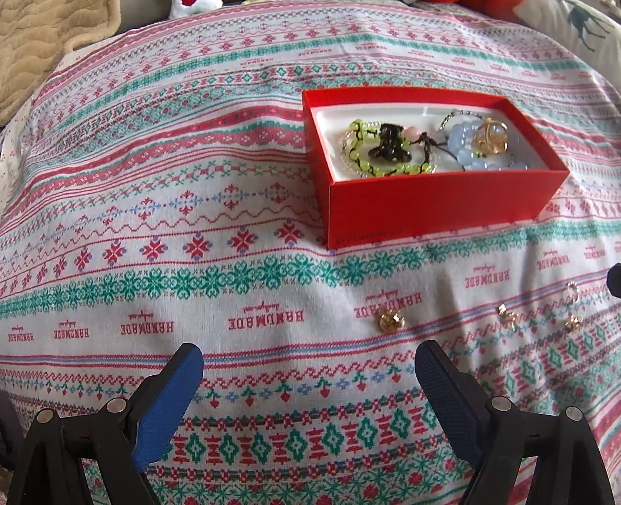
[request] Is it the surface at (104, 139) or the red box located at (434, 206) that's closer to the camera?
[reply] the red box located at (434, 206)
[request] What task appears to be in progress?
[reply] The gripper appears to be sorting or collecting small pieces of jewellery, possibly to place them in the open container.
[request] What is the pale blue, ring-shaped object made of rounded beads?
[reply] It appears to be a beaded bracelet.
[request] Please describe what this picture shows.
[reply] Two gripper fingers with blue inner pads are positioned over a festive patterned cloth, on which rest an open red box of beaded jewellery and several small gold-coloured and shiny pieces.
